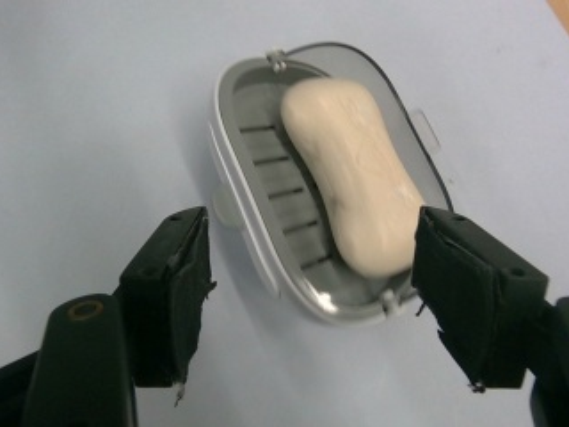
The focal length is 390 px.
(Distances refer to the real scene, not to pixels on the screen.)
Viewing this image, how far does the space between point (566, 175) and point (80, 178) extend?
28.4 centimetres

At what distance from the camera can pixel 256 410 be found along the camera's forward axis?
0.620ft

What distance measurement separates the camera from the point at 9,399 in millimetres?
61

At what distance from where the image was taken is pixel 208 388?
0.19 meters

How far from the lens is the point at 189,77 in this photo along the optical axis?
0.736ft

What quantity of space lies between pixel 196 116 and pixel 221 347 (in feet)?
0.41

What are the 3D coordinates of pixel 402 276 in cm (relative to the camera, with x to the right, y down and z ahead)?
(5.0, 2.7, 16.4)

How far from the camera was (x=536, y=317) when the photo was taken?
69mm

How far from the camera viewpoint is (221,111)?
0.17 m

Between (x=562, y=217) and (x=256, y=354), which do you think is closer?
(x=256, y=354)

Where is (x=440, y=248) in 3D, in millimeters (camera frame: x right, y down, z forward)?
(35, 8, 87)

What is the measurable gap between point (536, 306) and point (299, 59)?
0.507 ft

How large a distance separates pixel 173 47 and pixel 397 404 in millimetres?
234

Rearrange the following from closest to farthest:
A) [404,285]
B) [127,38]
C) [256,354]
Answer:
1. [404,285]
2. [256,354]
3. [127,38]

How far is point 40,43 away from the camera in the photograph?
8.61 inches

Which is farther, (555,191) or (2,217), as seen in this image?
(555,191)

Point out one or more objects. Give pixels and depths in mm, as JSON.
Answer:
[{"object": "soap dish", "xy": [253, 214], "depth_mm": 155}]

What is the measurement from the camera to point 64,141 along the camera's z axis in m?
0.21
